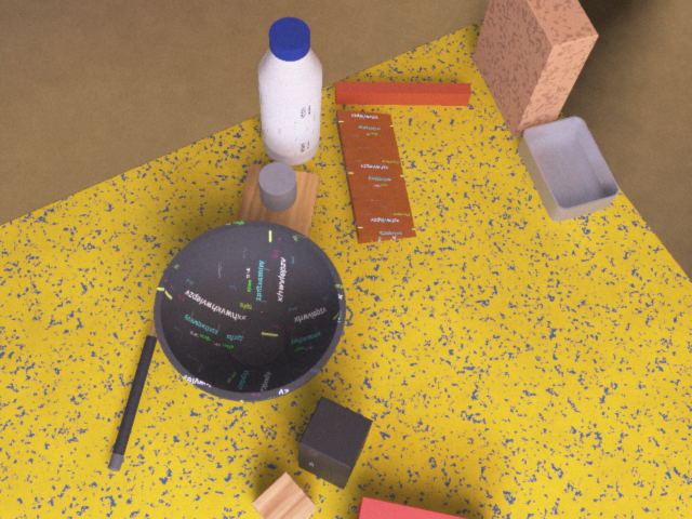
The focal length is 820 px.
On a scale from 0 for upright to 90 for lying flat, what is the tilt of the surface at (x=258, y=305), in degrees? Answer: 45 deg
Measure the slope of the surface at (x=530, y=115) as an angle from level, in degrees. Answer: 90 deg
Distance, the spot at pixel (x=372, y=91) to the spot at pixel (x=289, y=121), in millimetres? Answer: 109 mm
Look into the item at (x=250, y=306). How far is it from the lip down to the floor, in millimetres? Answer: 69 mm
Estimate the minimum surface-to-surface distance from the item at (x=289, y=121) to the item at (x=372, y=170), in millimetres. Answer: 17 mm
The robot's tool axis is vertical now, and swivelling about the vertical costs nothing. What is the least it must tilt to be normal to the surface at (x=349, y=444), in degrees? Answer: 0 deg
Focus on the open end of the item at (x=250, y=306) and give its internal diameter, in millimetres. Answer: 125 mm
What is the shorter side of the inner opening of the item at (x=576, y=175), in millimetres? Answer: 55 mm
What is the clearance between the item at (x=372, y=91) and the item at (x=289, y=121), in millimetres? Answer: 31 mm
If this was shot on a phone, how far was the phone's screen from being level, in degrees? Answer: 24 deg
